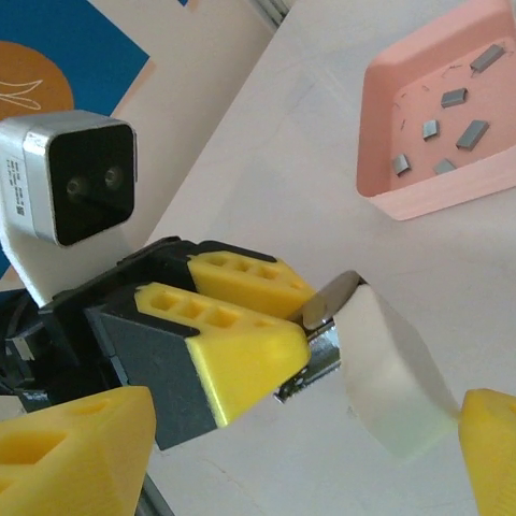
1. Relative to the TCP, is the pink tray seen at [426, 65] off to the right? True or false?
True
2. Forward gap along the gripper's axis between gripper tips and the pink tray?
14.6 inches
